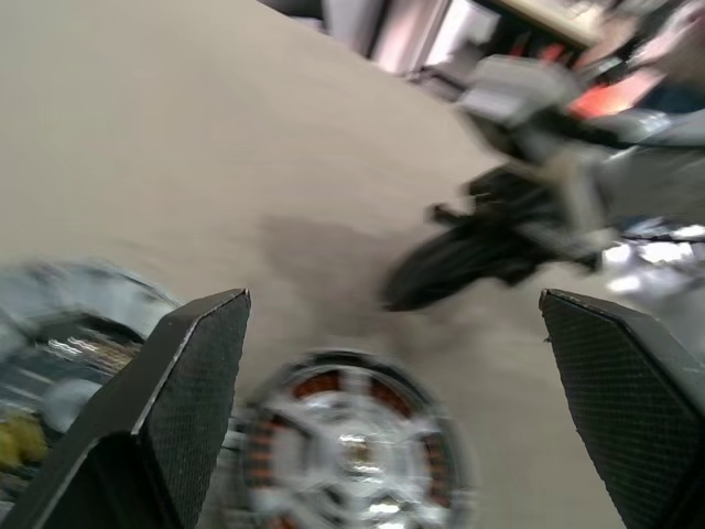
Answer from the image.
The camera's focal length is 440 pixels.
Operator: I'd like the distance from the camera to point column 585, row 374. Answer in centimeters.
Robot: 8.5 centimetres
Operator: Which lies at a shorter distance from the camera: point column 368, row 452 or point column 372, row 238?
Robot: Point column 368, row 452
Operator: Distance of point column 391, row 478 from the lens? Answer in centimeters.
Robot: 16.4 centimetres
